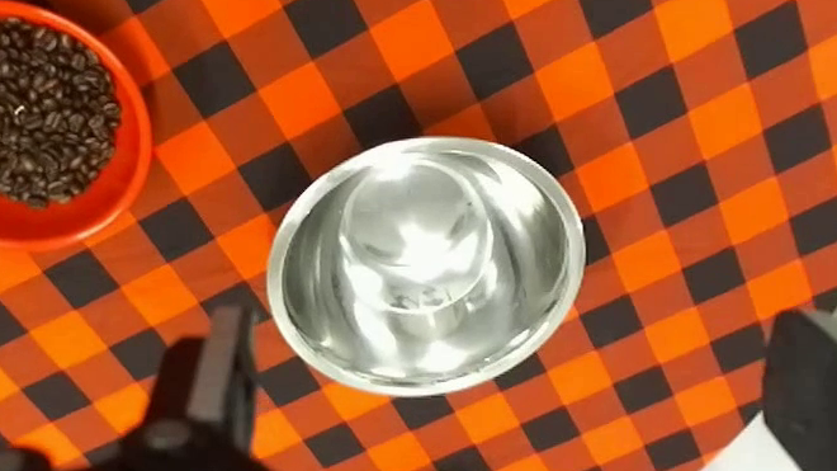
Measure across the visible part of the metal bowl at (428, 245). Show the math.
Actual span ≈ 19.8 cm
Opposite edges: (269, 266), (582, 266)
Apparent span = 582 − 269 = 313 px
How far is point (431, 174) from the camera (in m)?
0.624
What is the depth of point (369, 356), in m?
0.654
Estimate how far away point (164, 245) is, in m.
0.652
